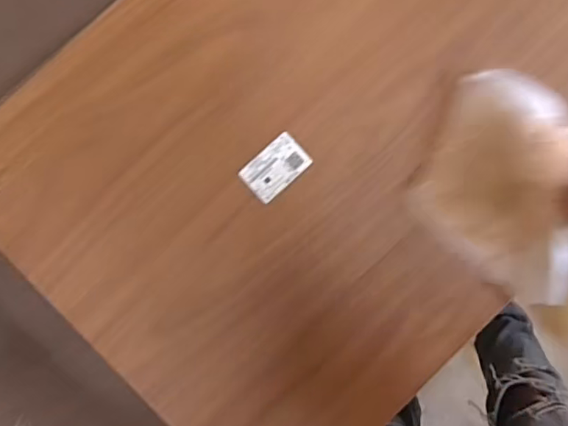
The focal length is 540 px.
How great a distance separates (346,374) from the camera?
53.6 centimetres

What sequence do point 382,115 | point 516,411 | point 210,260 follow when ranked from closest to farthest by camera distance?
1. point 382,115
2. point 210,260
3. point 516,411

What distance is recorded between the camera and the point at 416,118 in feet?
1.615

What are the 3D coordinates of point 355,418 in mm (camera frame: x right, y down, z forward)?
(74, 191, 542)

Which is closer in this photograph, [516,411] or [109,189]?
[109,189]

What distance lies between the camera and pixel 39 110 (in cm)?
55.1

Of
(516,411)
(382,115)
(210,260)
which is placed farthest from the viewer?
(516,411)

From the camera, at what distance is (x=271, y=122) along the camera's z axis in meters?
0.524

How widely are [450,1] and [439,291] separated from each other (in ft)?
0.918

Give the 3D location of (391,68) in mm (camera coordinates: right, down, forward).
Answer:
(103, -139, 491)

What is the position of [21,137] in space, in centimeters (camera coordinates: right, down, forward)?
(-23.5, -7.5, 55.8)

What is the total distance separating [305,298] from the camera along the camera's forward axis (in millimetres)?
537

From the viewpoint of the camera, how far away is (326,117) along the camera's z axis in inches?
20.13

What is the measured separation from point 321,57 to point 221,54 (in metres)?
0.097

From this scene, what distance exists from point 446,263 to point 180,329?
258 mm

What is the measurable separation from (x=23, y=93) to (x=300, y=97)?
0.838 feet

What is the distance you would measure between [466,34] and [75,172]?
1.281ft

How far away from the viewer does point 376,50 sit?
1.619 ft

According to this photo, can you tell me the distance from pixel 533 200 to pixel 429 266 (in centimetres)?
14.6

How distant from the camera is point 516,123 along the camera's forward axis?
0.390 meters

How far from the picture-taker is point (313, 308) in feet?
1.761

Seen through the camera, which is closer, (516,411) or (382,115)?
(382,115)
